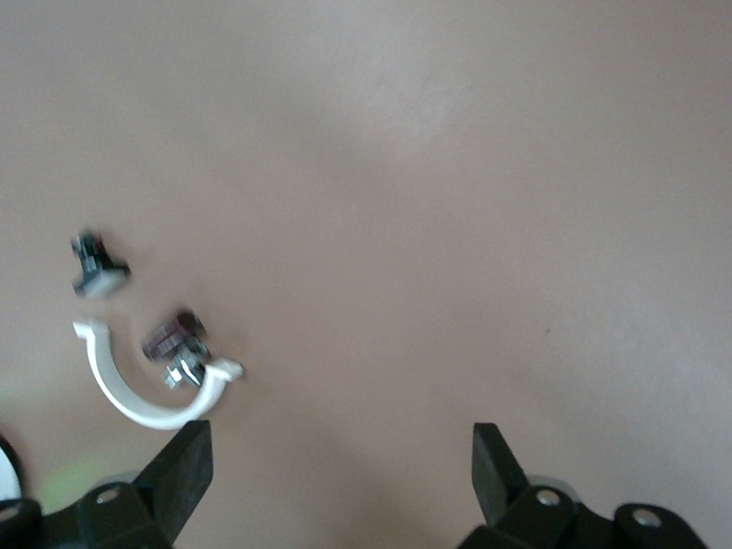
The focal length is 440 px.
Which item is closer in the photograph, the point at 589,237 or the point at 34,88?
the point at 589,237

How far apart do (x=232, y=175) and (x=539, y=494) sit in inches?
15.78

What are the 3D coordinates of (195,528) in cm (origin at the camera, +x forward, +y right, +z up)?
(52.2, -20.7, -29.7)

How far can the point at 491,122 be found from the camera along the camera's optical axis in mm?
366

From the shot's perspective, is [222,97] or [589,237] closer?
[589,237]

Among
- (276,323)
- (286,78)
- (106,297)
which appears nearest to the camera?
(286,78)

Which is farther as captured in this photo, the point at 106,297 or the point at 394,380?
the point at 106,297

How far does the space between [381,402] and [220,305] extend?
0.19 m

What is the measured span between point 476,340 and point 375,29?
0.28 m

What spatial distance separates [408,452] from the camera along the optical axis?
43.6 centimetres

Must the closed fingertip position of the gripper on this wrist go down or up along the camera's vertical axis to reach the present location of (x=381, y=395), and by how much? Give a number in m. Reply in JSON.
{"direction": "down", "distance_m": 0.051}

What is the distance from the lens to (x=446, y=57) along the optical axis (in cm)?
36.6

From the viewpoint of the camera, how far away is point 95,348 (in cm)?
49.1

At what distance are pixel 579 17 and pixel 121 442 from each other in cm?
63.5

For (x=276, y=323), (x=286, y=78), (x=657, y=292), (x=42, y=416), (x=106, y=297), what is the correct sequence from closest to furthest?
(x=657, y=292) → (x=286, y=78) → (x=276, y=323) → (x=106, y=297) → (x=42, y=416)

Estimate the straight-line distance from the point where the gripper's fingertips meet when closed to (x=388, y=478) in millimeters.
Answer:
316

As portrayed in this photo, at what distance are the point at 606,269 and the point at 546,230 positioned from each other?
5.8 cm

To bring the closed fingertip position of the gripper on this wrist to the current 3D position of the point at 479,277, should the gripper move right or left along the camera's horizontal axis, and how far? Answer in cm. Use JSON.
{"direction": "right", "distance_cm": 10.7}

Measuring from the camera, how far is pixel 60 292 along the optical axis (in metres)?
0.51

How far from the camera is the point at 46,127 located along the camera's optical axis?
1.566ft

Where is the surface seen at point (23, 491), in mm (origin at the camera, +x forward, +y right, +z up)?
(584, -459, -281)

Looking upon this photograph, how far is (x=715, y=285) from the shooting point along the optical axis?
1.135ft

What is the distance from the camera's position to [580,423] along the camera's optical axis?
0.39 m

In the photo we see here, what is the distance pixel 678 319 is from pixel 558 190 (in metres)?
0.14

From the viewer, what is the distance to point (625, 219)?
1.160 ft

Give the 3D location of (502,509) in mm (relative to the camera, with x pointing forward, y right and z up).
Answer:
(117, 35, -61)

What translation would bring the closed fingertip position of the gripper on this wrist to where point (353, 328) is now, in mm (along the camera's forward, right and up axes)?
(264, -5, 15)
